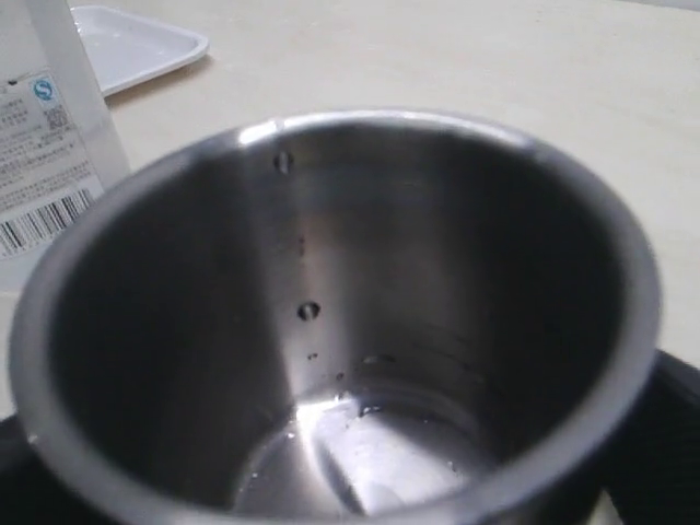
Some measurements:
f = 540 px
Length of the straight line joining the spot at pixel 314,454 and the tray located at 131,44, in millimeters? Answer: 377
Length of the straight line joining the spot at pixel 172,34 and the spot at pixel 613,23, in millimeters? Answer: 300
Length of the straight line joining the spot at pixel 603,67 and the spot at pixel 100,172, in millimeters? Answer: 269
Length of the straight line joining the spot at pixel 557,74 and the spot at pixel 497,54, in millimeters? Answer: 47
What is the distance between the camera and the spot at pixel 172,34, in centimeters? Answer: 38.6
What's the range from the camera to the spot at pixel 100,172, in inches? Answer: 7.1
